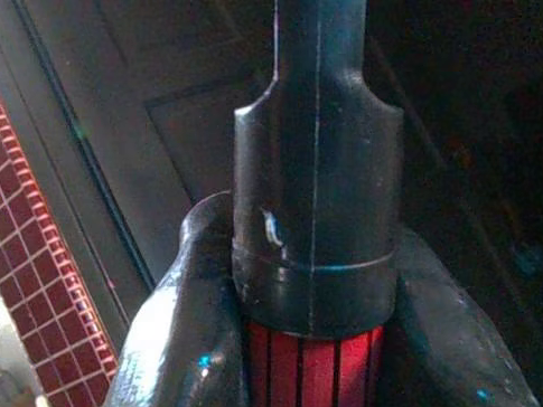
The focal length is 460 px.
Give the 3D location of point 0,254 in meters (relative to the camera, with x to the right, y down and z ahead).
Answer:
(-0.495, 0.093, 0.824)

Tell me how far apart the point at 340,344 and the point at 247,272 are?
1.6 cm

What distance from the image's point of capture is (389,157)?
0.059 meters

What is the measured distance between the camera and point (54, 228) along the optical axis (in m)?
0.783

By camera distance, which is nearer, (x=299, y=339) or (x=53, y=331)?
(x=299, y=339)

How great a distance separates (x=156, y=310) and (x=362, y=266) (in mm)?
28

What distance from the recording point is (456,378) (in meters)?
0.055

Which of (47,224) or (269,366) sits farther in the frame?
(47,224)

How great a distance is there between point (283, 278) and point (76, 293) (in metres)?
0.785

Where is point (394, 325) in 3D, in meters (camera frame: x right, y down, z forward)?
(0.017, 0.017, 0.063)

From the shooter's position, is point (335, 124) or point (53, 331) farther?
point (53, 331)

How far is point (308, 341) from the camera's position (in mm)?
61

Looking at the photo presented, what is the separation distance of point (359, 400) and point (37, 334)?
2.885 ft

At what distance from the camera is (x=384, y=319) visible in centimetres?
6.2

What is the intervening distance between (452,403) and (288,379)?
21 millimetres

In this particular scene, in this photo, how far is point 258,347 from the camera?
64 mm

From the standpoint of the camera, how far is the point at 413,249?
0.071 m

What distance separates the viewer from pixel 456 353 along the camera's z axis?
0.056 meters

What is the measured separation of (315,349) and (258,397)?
1.3cm

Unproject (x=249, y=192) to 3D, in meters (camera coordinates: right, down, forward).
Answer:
(-0.003, -0.001, 0.060)

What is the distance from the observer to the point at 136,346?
0.195 feet
